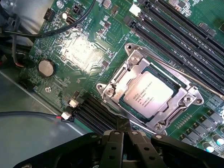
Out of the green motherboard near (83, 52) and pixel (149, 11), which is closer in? pixel (149, 11)
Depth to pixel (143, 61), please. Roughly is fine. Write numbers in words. fourteen centimetres
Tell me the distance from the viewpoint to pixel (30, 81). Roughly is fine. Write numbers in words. eighteen centimetres
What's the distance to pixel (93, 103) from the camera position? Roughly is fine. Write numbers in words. seventeen centimetres
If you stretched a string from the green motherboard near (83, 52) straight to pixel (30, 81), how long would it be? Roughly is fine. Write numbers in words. nine centimetres
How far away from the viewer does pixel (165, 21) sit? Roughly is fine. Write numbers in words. thirteen centimetres
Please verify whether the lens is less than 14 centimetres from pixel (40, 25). no
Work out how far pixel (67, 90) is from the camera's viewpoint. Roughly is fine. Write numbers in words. eighteen centimetres
